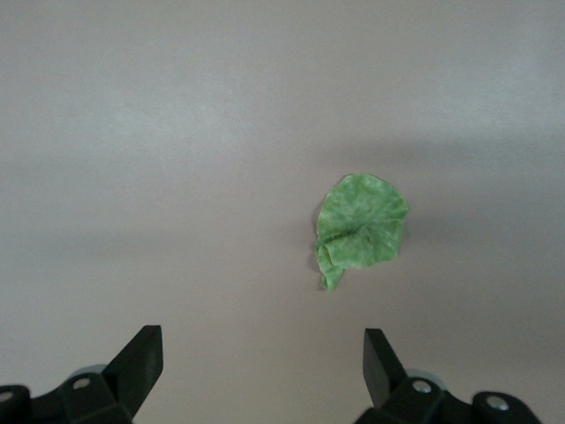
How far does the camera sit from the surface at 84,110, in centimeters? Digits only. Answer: 40.1
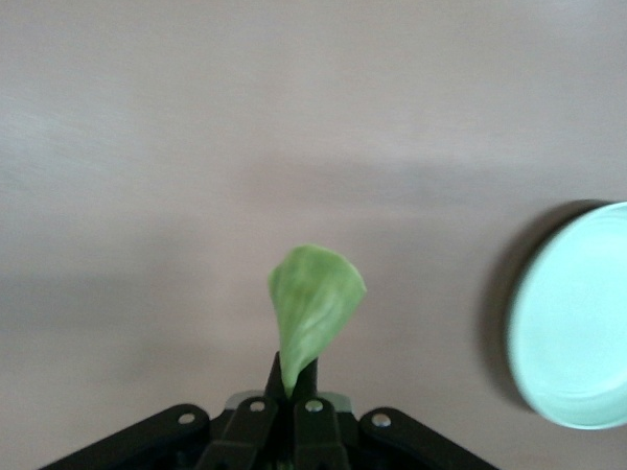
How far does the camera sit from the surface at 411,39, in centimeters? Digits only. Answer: 27.5
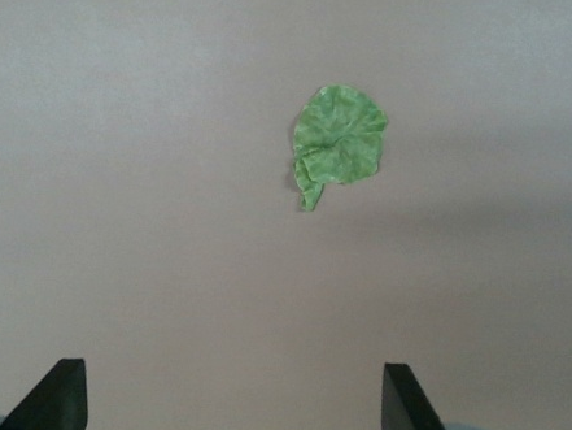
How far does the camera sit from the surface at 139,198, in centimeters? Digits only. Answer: 61.0
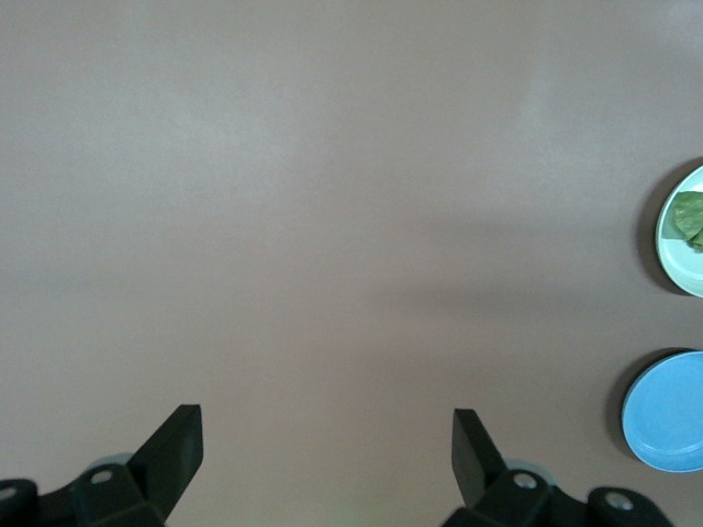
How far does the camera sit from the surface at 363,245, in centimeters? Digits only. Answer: 59.1
